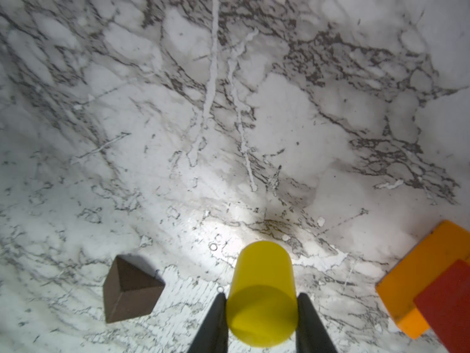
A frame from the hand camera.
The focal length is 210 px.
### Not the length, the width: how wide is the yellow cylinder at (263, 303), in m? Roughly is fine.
0.03 meters

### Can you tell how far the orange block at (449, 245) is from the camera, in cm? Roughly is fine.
11 centimeters

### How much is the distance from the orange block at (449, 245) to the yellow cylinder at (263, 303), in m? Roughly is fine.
0.10 meters

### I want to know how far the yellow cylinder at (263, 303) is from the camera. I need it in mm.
83 millimeters

